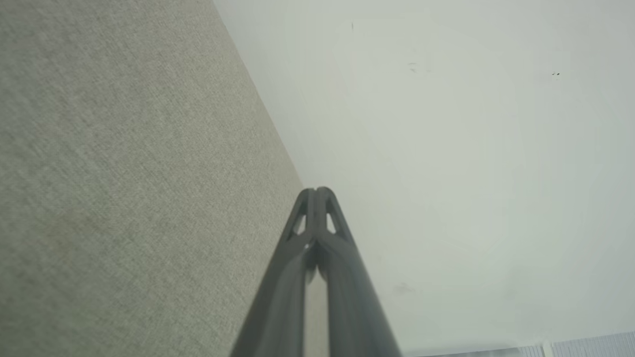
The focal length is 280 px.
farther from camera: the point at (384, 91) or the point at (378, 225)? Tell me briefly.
The point at (378, 225), by depth.
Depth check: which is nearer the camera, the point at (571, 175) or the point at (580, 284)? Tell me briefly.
The point at (571, 175), I think.
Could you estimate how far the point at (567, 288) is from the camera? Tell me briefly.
Approximately 0.935 metres.
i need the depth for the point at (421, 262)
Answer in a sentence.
That's 0.884 metres.
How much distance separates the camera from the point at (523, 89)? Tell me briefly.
About 0.552 metres from the camera.
